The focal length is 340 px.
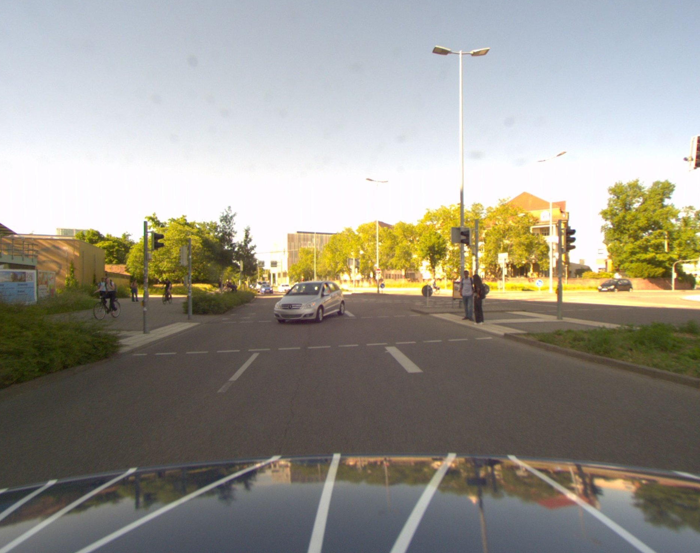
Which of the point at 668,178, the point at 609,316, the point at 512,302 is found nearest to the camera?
the point at 609,316

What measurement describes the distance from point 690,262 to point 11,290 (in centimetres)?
9024

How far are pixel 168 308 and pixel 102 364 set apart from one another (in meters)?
14.3

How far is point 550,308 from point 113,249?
87295 millimetres

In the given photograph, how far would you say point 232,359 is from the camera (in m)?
7.45

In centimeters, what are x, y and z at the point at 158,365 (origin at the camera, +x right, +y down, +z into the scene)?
(-407, 189, 699)

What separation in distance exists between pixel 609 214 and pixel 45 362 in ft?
295

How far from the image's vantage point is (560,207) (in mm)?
79530

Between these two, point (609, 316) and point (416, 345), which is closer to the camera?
point (416, 345)

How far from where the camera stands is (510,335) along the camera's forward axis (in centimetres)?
948

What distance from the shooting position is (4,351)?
4852 millimetres

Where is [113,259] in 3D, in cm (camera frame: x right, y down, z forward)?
(-5451, -384, 7610)

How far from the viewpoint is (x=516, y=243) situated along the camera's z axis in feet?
227

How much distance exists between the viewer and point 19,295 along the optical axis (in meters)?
15.6

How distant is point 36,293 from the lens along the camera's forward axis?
16632 mm

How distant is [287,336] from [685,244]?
3256 inches

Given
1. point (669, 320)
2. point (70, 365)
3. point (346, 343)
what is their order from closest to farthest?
point (70, 365)
point (346, 343)
point (669, 320)

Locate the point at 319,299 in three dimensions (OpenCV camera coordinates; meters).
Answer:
(-1.22, 0.90, 12.99)

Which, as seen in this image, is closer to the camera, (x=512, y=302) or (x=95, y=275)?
(x=512, y=302)

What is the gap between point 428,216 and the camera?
3039 inches

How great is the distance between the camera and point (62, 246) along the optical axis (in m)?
33.6

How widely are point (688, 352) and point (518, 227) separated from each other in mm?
67300

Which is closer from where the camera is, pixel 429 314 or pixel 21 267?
pixel 429 314
